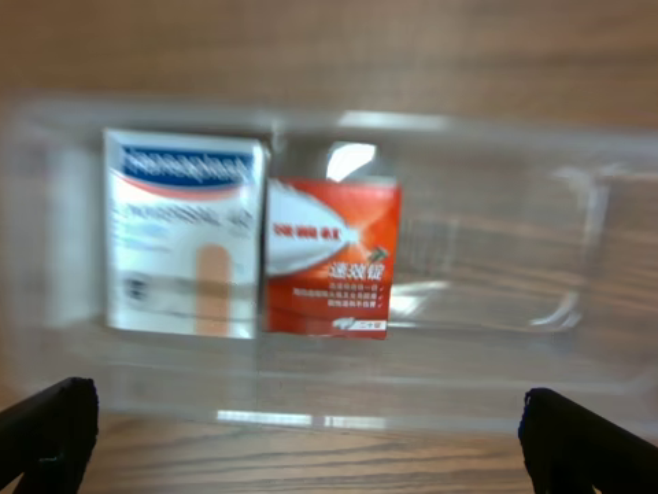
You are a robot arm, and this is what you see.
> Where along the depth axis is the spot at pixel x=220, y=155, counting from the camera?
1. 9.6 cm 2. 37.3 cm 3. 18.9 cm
3.
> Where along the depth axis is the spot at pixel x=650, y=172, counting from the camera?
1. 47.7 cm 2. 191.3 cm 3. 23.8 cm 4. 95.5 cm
3.
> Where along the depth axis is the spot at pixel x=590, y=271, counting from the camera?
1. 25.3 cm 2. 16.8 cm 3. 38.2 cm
1.
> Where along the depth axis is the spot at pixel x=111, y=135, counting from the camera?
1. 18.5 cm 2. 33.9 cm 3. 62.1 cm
1.
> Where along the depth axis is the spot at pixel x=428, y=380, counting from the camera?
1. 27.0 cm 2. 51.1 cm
1.
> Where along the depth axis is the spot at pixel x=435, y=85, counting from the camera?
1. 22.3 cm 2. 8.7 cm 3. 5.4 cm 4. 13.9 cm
1.
